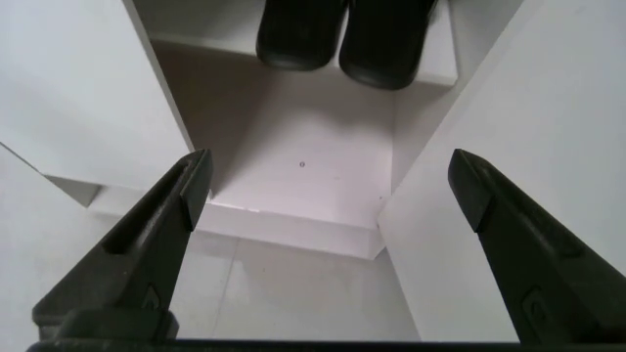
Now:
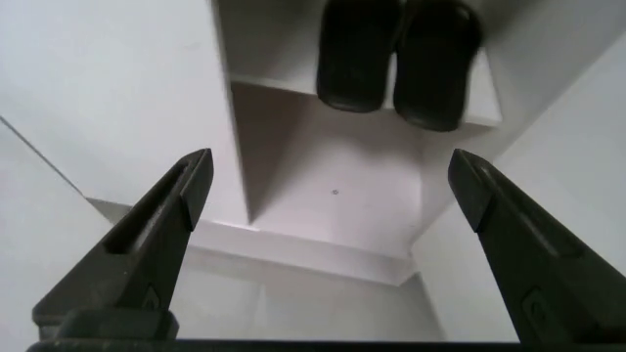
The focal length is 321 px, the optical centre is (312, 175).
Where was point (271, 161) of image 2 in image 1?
[237, 134]
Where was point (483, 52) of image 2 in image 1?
[446, 4]
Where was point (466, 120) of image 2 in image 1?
[419, 78]
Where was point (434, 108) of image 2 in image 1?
[384, 63]
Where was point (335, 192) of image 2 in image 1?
[301, 164]
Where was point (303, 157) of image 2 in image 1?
[270, 130]
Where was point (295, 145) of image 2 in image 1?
[263, 117]
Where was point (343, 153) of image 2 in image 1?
[313, 124]
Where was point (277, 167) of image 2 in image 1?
[243, 140]
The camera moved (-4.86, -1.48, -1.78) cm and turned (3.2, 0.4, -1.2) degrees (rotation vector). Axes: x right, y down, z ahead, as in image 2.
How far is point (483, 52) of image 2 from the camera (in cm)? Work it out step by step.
Match in image 1: (446, 4)
Lens distortion: small
Without the rotation = (446, 4) rotated by (-3.2, -0.4, 1.2) degrees = (443, 30)
Disparity in x = 443 - 483 = -40 px
Pixels from centre = 443 - 312 = 131 px
Depth = (focal length * move right - pixels from centre * move ahead) / disparity = (321 * (-4.86) - 131 * (-1.78)) / (-40) = (-1560.06 - (-233.18)) / (-40) = -1326.88 / (-40) = 33.2 cm
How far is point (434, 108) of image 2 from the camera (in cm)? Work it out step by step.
Match in image 1: (384, 63)
Lens distortion: small
Without the rotation = (384, 63) rotated by (-3.2, -0.4, 1.2) degrees = (383, 84)
Disparity in x = 383 - 434 = -51 px
Pixels from centre = 383 - 312 = 71 px
Depth = (focal length * move right - pixels from centre * move ahead) / disparity = (321 * (-4.86) - 71 * (-1.78)) / (-51) = (-1560.06 - (-126.38)) / (-51) = -1433.68 / (-51) = 28.1 cm
